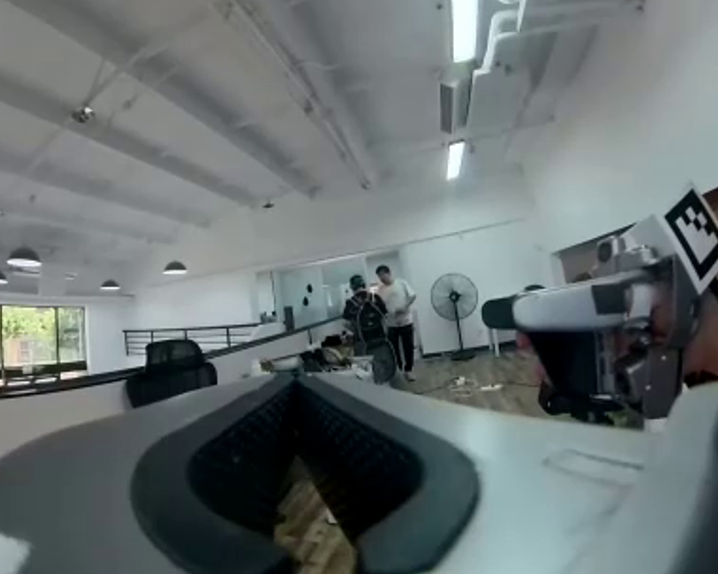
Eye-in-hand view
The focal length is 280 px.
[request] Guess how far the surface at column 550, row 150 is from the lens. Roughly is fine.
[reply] Estimated at 3.9 m.
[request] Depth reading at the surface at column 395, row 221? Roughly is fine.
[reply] About 5.5 m.
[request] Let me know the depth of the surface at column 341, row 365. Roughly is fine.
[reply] Roughly 2.0 m.
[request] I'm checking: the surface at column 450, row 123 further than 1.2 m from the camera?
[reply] Yes
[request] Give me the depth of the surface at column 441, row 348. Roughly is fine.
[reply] The depth is 5.3 m.
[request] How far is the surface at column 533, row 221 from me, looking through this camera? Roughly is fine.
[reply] Somewhere near 5.0 m.
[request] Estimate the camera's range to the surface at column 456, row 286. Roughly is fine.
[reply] The surface at column 456, row 286 sits about 5.1 m away.
